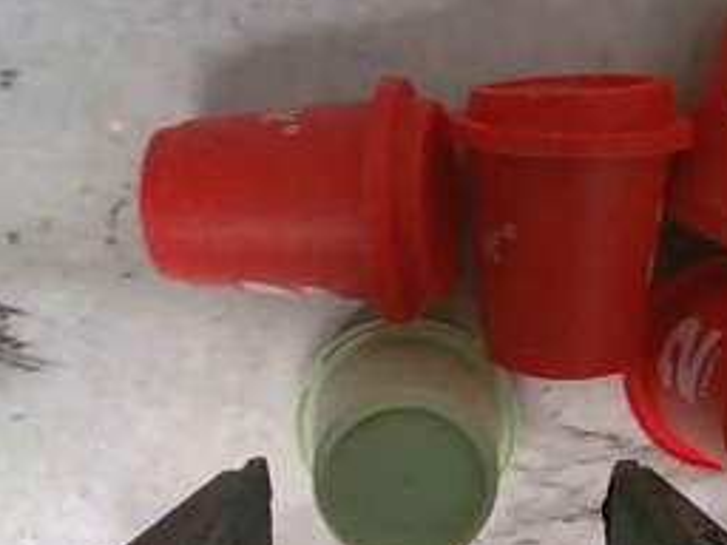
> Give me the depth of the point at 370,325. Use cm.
18.3
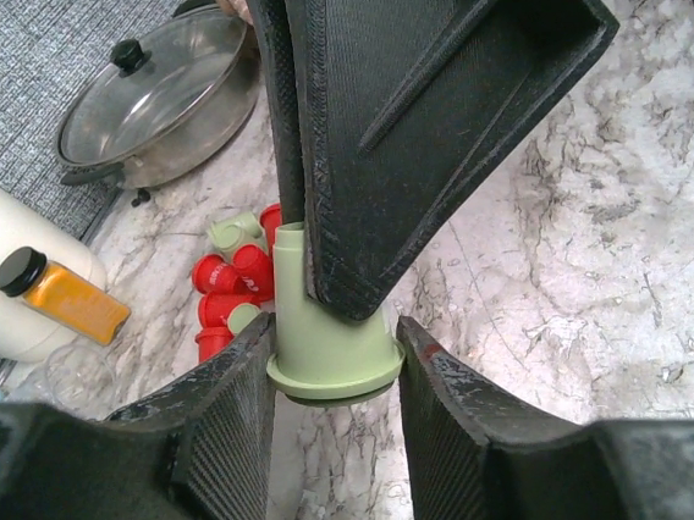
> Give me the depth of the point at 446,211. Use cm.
10.4
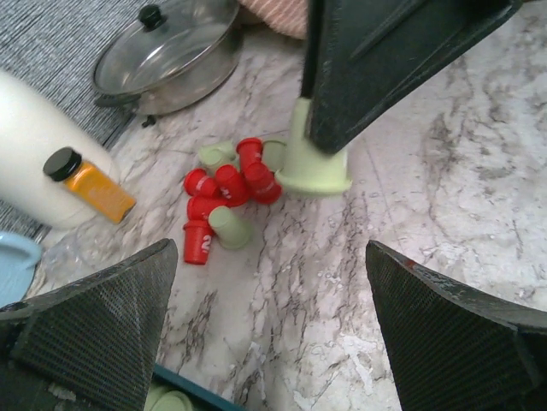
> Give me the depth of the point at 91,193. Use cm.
40.2
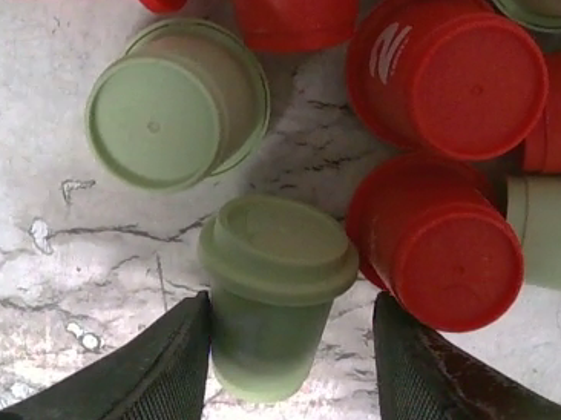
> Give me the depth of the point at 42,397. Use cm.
8.6
